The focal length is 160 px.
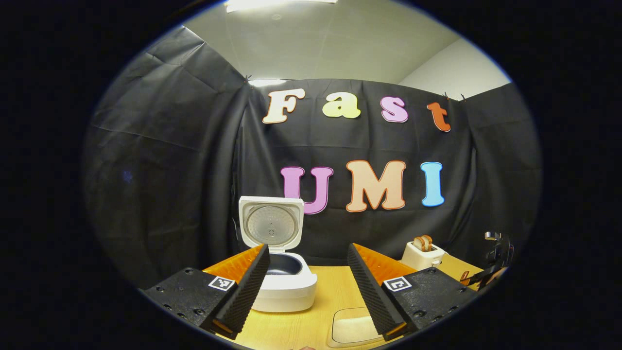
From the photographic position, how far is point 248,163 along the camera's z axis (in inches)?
33.71

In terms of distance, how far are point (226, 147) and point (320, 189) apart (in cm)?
58.7

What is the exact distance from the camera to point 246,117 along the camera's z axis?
0.906 m

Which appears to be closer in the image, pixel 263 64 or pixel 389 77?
pixel 263 64

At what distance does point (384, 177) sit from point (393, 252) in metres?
0.491

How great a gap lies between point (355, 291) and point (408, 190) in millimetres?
618

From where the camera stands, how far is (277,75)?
105.5 cm

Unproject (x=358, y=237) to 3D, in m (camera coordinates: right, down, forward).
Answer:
(0.259, 0.362, 0.753)

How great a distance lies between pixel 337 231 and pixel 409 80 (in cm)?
174.8

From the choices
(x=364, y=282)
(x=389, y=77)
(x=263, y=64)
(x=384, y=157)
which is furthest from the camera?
(x=389, y=77)

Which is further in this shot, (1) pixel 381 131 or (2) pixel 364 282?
(1) pixel 381 131

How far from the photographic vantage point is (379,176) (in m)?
0.749

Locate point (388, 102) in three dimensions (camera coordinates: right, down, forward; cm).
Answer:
(49.0, -54.1, 78.1)

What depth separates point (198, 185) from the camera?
0.554 metres

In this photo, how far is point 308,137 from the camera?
0.852 meters

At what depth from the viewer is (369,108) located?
80.3 cm

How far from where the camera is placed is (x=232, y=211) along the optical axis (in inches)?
31.03

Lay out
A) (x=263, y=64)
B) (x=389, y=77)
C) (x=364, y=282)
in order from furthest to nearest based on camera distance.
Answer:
(x=389, y=77) > (x=263, y=64) > (x=364, y=282)

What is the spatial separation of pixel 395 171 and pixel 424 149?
0.842ft

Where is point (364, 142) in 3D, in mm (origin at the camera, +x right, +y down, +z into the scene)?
(292, -221, 785)

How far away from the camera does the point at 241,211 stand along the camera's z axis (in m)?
0.485

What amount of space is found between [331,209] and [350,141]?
1.383 feet
